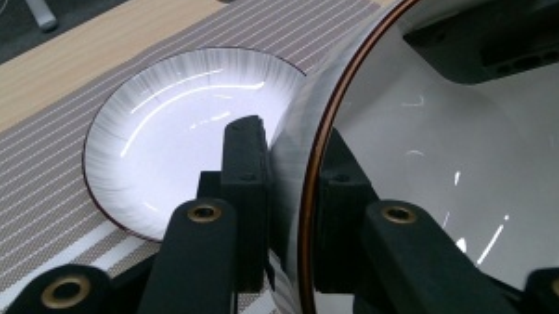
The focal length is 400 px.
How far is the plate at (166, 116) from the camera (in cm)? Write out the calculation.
Physical span ≈ 17.7 cm
Edges: (96, 201), (262, 52)
Span in pixels = √((262 - 96)² + (201 - 52)²) = 223 px
Depth = focal length × physical span / span in pixels = 400 × 17.7 / 223 = 31.7 cm
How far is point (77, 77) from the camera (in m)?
0.407
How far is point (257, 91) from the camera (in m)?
0.343
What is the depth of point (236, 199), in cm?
7.5
